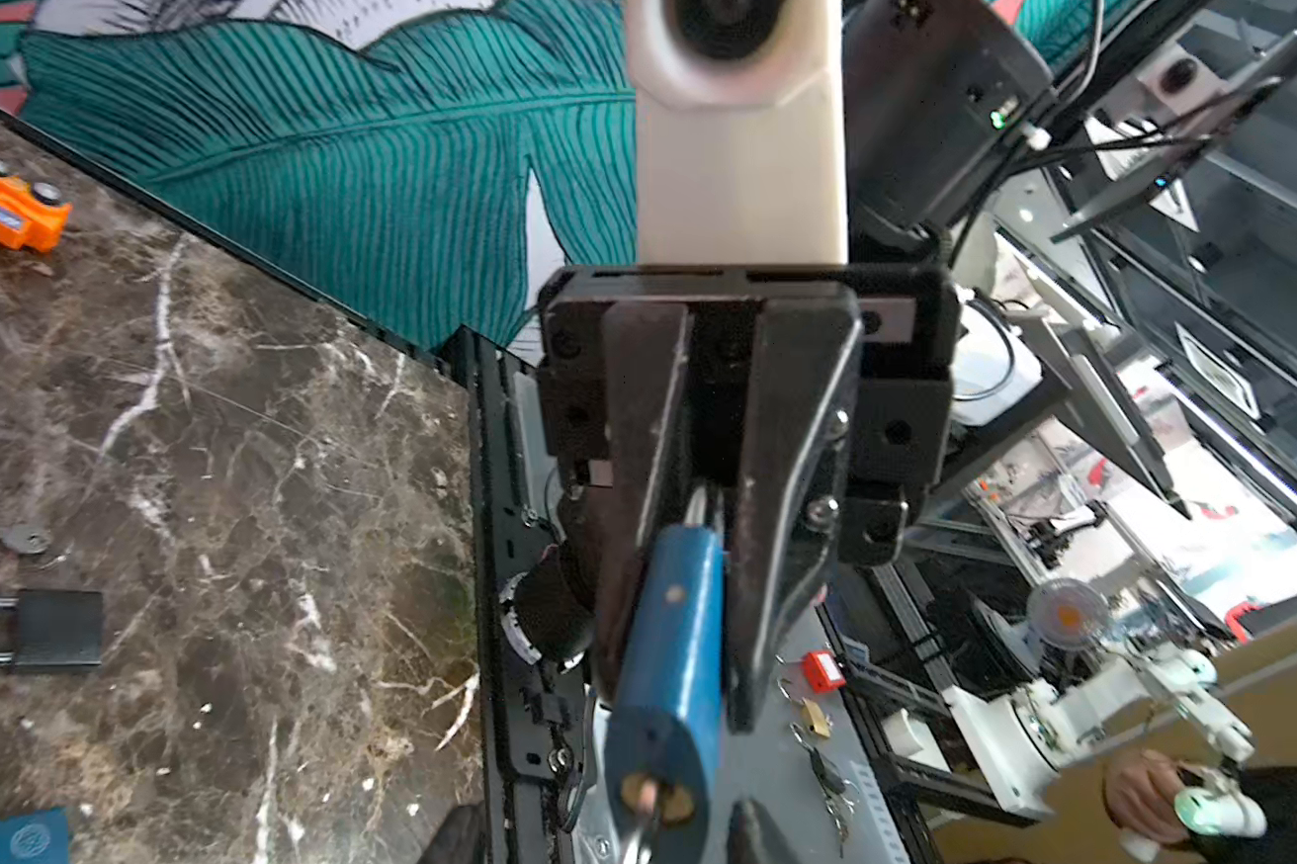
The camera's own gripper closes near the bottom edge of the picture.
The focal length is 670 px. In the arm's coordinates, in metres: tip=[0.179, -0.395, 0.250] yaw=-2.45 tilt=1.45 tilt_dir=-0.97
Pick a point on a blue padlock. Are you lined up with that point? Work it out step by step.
Blue padlock: at (672, 642)
Spot straight below the gripper: (594, 839)
Gap right in the picture ≈ -0.004 m
Gap up in the picture ≈ 0.017 m
Picture right, in the arm's axes = (cos(yaw), sin(yaw)) = (cos(-2.45), sin(-2.45)) = (-0.770, -0.638)
Picture up, in the arm's axes = (-sin(yaw), cos(yaw)) = (0.638, -0.770)
Move = gap right × picture right + gap up × picture up = -0.004 × (-0.770, -0.638) + 0.017 × (0.638, -0.770) = (0.014, -0.011) m
Target = tip + move = (0.179, -0.395) + (0.014, -0.011) = (0.193, -0.406) m
Length of the move = √(0.014² + (-0.011)²) = 0.018 m
Lined up (within 0.02 m)? 0.018 < 0.02, so yes
